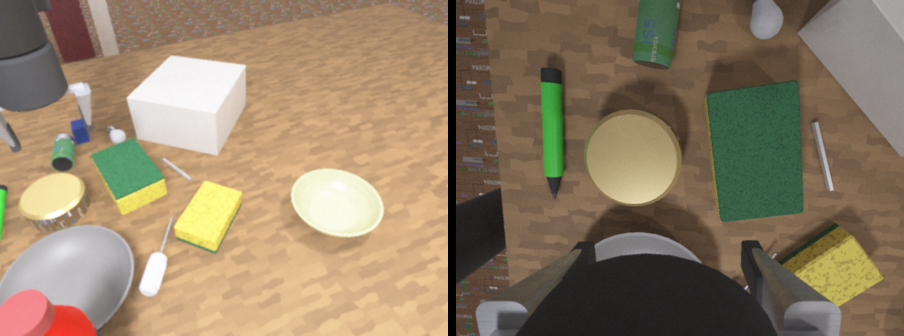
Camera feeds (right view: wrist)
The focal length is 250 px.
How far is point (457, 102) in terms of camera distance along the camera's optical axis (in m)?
1.013

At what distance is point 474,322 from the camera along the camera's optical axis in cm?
123.9

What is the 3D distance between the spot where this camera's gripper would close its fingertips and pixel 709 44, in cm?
18.6

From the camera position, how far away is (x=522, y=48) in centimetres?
23.1

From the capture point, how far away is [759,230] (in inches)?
10.30

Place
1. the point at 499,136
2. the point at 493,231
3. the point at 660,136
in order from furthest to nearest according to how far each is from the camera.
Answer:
the point at 493,231, the point at 499,136, the point at 660,136

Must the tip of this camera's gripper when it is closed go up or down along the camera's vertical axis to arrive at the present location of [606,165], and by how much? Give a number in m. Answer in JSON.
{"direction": "up", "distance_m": 0.044}

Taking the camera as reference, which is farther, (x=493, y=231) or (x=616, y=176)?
(x=493, y=231)

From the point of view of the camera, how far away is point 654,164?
0.214 meters

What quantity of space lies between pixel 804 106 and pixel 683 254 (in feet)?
0.601

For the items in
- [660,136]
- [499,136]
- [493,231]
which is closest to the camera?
[660,136]

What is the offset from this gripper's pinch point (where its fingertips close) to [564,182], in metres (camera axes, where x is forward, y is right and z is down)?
(0.135, -0.111, -0.027)

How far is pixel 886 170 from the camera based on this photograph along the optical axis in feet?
0.800

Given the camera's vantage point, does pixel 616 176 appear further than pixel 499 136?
No

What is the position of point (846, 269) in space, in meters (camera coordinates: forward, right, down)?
(0.236, 0.156, 0.095)

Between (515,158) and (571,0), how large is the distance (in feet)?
0.517

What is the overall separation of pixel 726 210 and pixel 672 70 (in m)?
0.135

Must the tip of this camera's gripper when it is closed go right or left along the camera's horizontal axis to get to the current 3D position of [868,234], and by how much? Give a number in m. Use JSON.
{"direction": "right", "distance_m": 0.199}

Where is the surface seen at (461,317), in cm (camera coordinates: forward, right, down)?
(123.5, -106.7, 72.9)

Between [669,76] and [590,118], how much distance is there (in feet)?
0.281

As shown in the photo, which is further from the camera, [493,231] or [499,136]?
[493,231]

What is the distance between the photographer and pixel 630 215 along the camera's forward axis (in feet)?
0.863

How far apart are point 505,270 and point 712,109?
1378 mm

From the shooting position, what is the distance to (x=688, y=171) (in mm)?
251

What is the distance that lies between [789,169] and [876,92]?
0.286ft

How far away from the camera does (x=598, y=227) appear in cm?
26.7

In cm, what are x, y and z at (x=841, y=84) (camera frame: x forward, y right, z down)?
(22.7, 14.4, -7.5)
